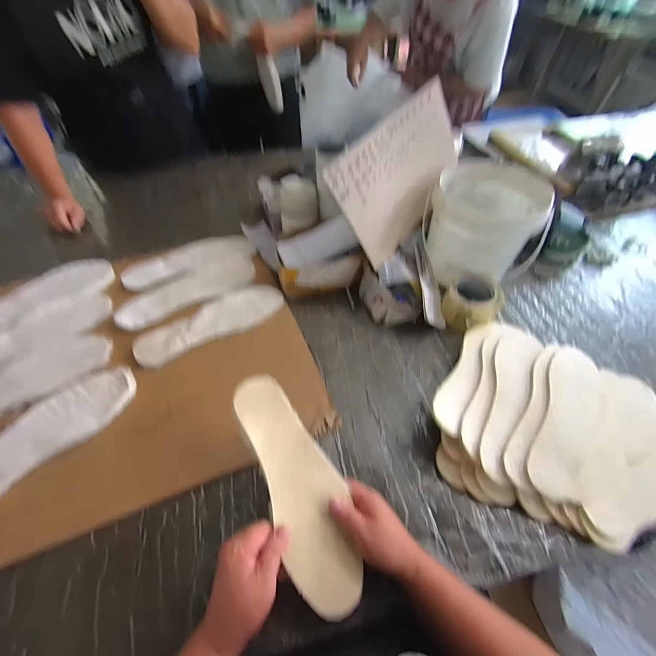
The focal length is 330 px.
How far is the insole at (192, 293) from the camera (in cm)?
67.6
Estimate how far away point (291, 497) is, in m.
0.39
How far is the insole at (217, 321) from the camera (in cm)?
63.2
